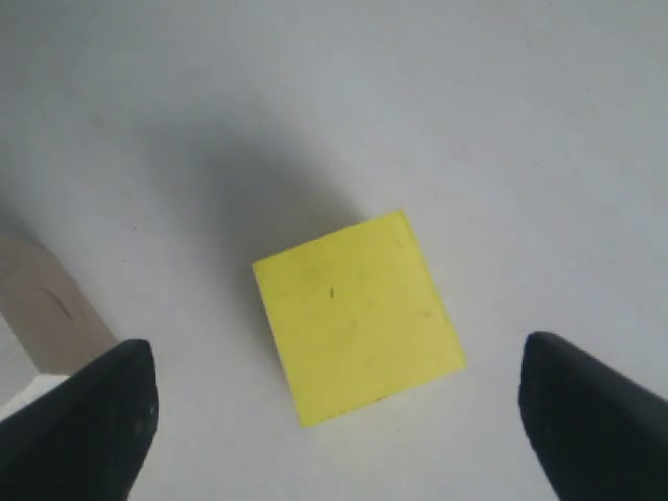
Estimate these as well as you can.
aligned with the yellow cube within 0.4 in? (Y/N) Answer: N
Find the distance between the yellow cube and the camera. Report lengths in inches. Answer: About 7.1 in
